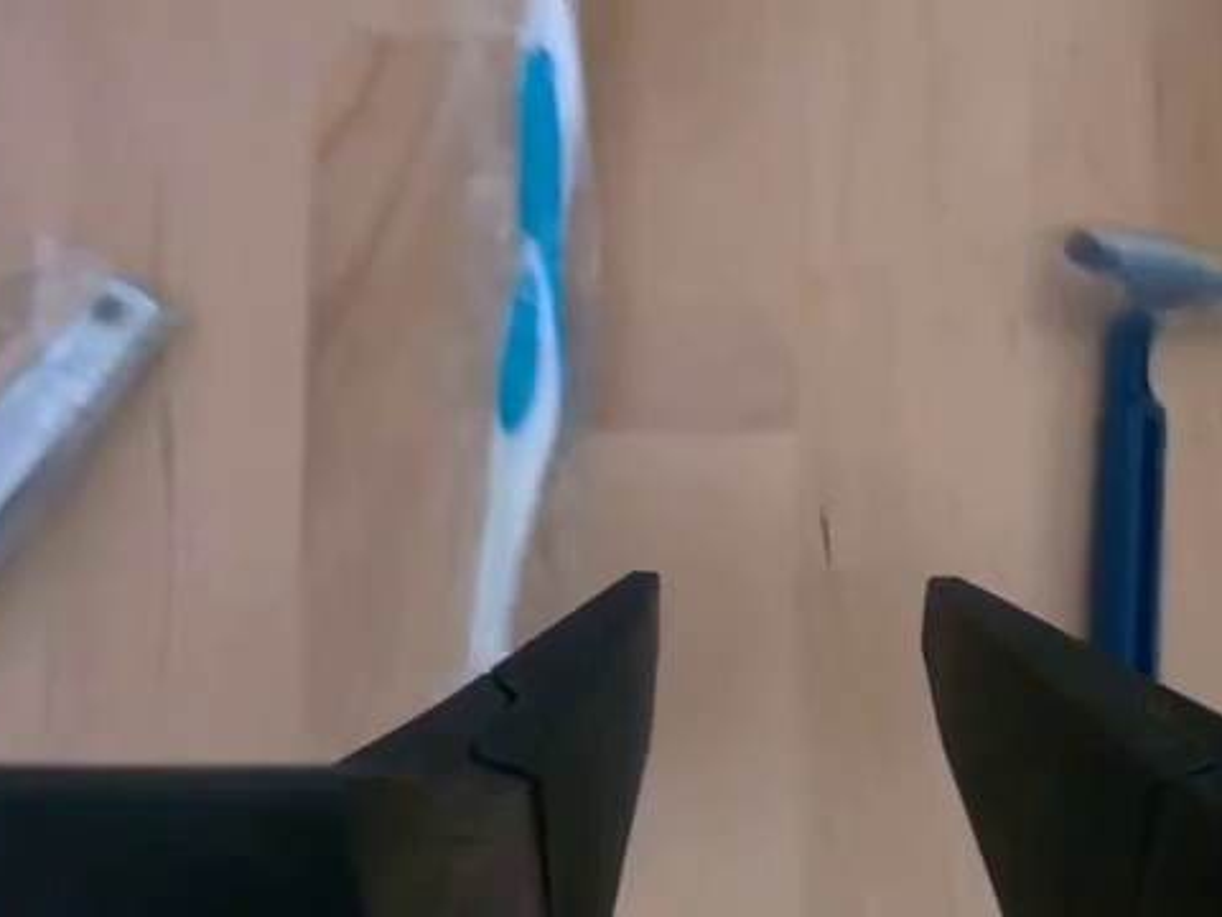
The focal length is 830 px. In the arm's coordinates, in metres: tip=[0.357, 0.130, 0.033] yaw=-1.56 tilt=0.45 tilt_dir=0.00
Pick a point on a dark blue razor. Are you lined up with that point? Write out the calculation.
Dark blue razor: pixel (1126, 472)
Going straight down, the gripper lands at: (788, 585)
Gap right in the image: about 0.062 m
Gap up in the image: about 0.020 m
Image right, in the arm's axes = (cos(yaw), sin(yaw)) = (cos(-1.56), sin(-1.56)) = (0.011, -1.000)
Image up, in the arm's axes = (-sin(yaw), cos(yaw)) = (1.000, 0.011)
Move = gap right * image right + gap up * image up = 0.062 * (0.011, -1.000) + 0.020 * (1.000, 0.011) = (0.021, -0.062) m
Target = tip + move = (0.357, 0.130) + (0.021, -0.062) = (0.378, 0.068) m
Length of the move = sqrt(0.021^2 + (-0.062)^2) = 0.065 m
Lined up (within 0.02 m)? 0.065 >= 0.02, so no
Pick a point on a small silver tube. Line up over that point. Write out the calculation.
Small silver tube: pixel (31, 452)
Going straight down, the gripper lands at: (788, 585)
Gap right in the image: about -0.133 m
Gap up in the image: about 0.023 m
Image right, in the arm's axes = (cos(yaw), sin(yaw)) = (cos(-1.56), sin(-1.56)) = (0.011, -1.000)
Image up, in the arm's axes = (-sin(yaw), cos(yaw)) = (1.000, 0.011)
Move = gap right * image right + gap up * image up = -0.133 * (0.011, -1.000) + 0.023 * (1.000, 0.011) = (0.022, 0.133) m
Target = tip + move = (0.357, 0.130) + (0.022, 0.133) = (0.379, 0.263) m
Length of the move = sqrt(0.022^2 + 0.133^2) = 0.135 m
Already lined up (within 0.02 m)? 0.135 >= 0.02, so no
